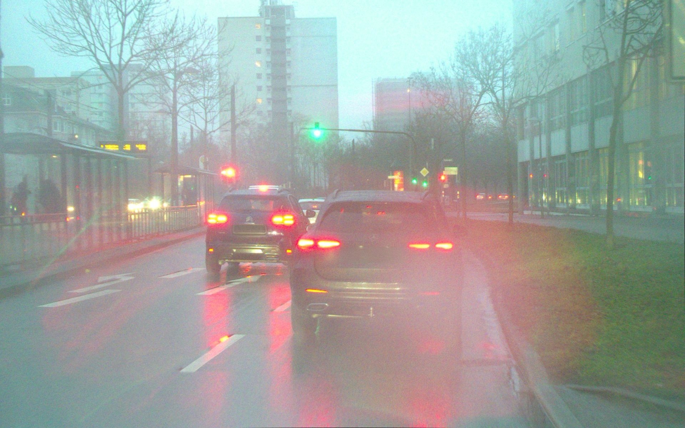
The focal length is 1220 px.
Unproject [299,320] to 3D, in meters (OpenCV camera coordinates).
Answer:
(-0.41, 1.10, 12.28)

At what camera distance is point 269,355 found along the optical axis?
1222cm

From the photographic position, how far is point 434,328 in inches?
480

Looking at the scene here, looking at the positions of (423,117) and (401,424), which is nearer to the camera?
(423,117)

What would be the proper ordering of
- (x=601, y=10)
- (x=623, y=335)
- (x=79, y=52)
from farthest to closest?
(x=79, y=52)
(x=623, y=335)
(x=601, y=10)

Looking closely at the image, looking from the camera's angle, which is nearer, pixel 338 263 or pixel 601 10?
pixel 601 10

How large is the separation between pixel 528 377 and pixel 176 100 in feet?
135

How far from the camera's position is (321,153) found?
1230 centimetres

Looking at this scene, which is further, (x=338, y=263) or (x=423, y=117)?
(x=338, y=263)

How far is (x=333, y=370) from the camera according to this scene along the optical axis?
12134 millimetres

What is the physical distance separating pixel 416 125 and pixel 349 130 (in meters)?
0.68

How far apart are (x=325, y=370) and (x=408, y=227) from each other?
1647 mm

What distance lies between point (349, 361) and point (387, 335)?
1.52 feet

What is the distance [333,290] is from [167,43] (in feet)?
78.0

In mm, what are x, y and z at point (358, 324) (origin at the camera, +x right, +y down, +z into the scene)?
(185, 1150, 12342)

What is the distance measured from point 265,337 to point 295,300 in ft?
1.57

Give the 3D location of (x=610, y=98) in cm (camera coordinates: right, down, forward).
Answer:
(225, -92, 1019)

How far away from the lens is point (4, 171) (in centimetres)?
2377

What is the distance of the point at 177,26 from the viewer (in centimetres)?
3482

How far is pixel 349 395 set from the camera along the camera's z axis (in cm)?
1215

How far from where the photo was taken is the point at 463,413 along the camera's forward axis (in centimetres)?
1201

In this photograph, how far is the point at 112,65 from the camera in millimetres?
37246

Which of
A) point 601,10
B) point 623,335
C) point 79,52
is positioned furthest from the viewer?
point 79,52
